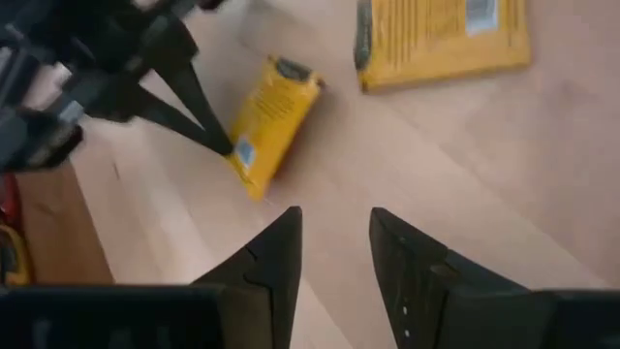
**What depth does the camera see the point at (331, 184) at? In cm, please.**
It's about 16.8 cm away.

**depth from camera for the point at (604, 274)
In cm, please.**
10.5 cm, roughly.

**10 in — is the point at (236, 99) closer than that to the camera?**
Yes

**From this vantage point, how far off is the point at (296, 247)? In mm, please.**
Maybe 84 mm.

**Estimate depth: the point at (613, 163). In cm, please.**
Depth: 10.8 cm.

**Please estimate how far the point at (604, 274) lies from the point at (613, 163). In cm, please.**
3.8 cm or so.

